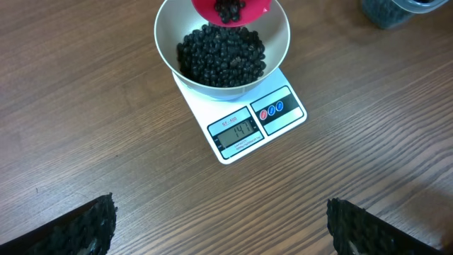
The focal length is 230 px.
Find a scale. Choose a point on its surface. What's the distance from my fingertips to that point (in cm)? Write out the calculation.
Where the fingertips would meet: at (225, 209), depth ≈ 9.5 cm
Scale: at (244, 121), depth ≈ 33.6 cm
Forward = object depth - fingertip depth = 33.6 - 9.5 = 24.1 cm
Right of the fingertips ≈ 2.5 cm
Down from the fingertips ≈ -4.4 cm
Distance = √(forward² + right² + down²) = √(24.1² + 2.5² + (-4.4)²) = 24.6 cm
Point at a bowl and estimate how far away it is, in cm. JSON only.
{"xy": [178, 18], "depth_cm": 31.5}
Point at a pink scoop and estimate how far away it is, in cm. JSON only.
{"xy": [250, 10], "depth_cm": 25.0}
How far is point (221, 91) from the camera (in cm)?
26.8
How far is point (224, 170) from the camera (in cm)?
33.5
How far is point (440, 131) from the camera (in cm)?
37.0
